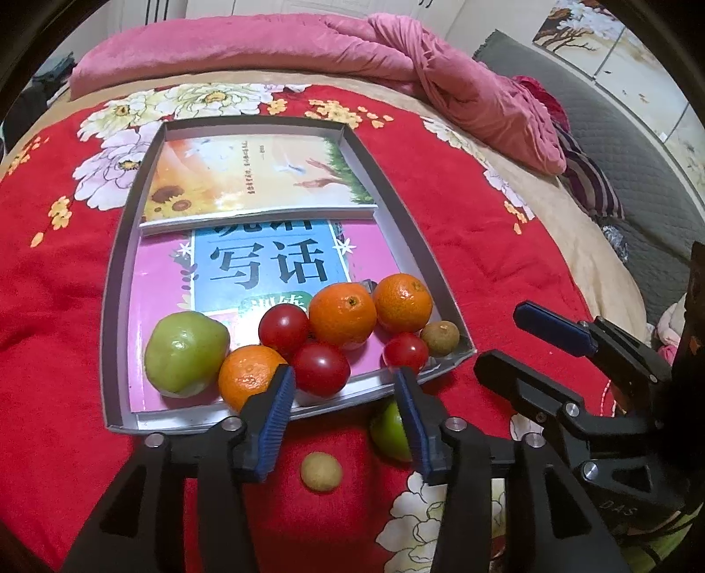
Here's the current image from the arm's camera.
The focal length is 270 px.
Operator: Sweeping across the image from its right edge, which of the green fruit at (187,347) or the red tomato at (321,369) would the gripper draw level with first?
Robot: The red tomato
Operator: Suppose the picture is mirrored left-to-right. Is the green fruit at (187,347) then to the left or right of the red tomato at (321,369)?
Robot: Right
